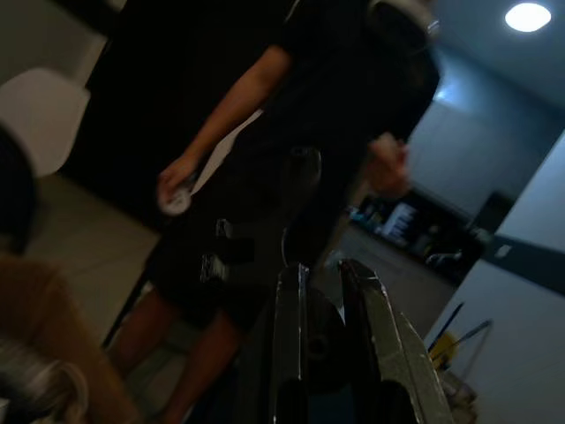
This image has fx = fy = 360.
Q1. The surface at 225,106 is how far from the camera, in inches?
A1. Approximately 34.8 in.

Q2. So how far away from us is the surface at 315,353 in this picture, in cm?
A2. About 9.0 cm.

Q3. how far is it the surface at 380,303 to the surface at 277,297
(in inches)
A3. I get 0.9 in.

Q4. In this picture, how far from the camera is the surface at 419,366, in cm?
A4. About 7.0 cm from the camera.

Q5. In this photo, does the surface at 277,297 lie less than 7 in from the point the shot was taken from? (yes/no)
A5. Yes.

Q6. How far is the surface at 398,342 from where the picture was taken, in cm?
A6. About 7.4 cm from the camera.

